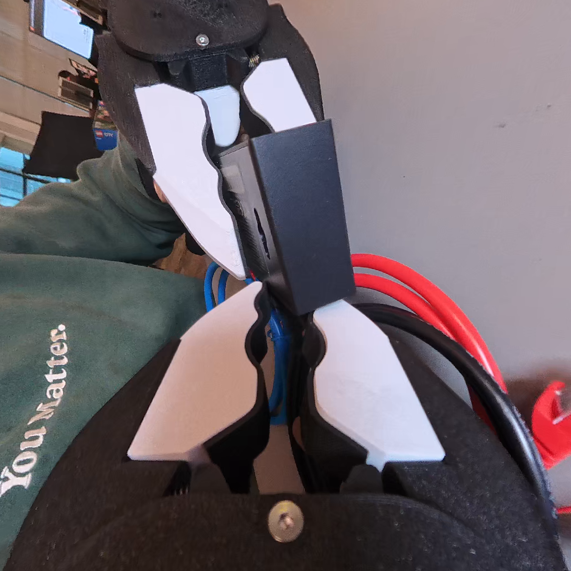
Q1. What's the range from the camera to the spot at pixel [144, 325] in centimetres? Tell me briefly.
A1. Estimated at 28.9 cm.

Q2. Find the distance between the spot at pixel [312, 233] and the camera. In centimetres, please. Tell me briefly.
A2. Approximately 9.7 cm.

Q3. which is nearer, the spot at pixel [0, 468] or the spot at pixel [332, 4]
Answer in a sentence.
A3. The spot at pixel [0, 468] is in front.

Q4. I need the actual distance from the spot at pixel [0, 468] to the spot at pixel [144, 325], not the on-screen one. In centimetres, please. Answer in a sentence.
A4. I get 13.7 cm.

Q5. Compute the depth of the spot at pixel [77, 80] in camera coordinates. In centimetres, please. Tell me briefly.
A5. Around 332.5 cm.

